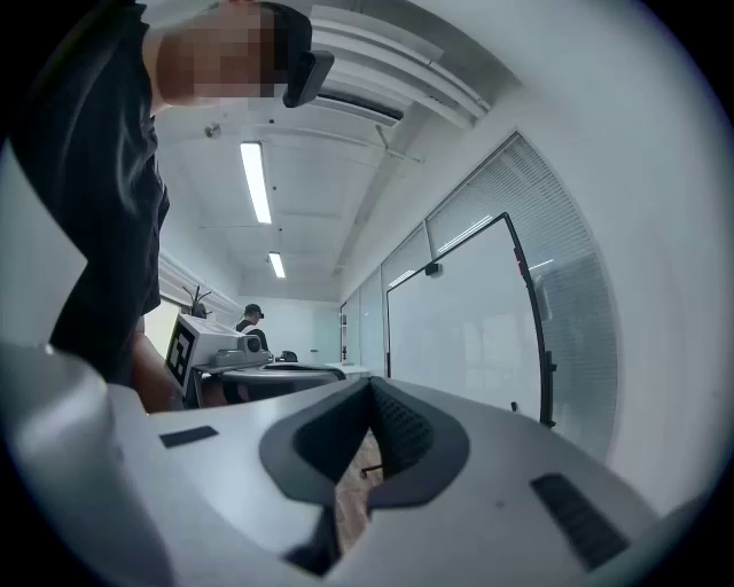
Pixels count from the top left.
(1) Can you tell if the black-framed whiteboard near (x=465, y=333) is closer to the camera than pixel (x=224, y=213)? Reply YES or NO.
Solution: YES
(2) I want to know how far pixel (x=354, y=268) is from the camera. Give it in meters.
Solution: around 3.94 m
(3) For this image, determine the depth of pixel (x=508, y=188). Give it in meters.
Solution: around 0.84 m
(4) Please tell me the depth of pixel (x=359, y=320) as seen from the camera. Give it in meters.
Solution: around 3.55 m
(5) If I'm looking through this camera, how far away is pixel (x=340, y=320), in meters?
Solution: around 5.05 m
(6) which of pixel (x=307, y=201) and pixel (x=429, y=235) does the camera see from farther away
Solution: pixel (x=307, y=201)
